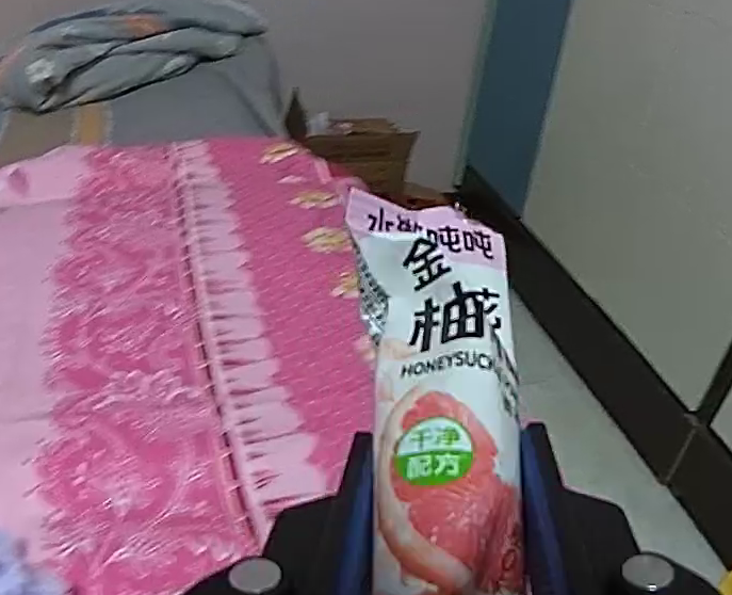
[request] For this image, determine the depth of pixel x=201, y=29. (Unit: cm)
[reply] The depth is 127.5 cm.
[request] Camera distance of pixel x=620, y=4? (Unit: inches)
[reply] The camera is 45.5 in from pixel x=620, y=4.
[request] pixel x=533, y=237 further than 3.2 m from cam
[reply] no
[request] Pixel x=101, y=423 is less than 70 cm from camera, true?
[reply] yes
